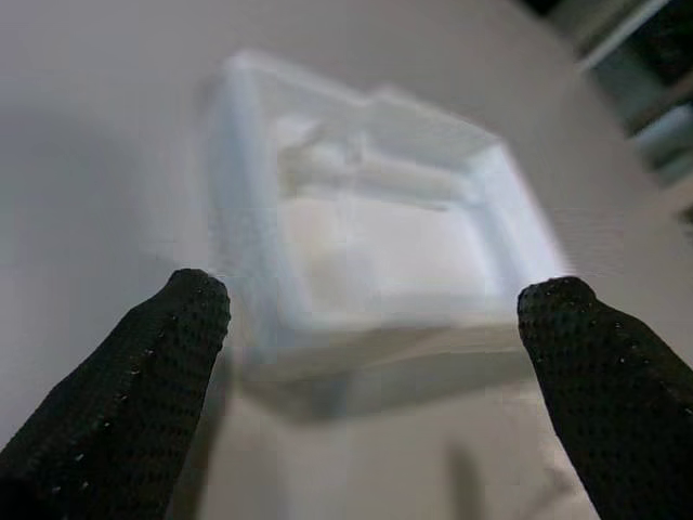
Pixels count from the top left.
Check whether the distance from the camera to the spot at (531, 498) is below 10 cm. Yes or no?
No.
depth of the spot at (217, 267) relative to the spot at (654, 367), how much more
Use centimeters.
5.7
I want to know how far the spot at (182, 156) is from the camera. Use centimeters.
13.5
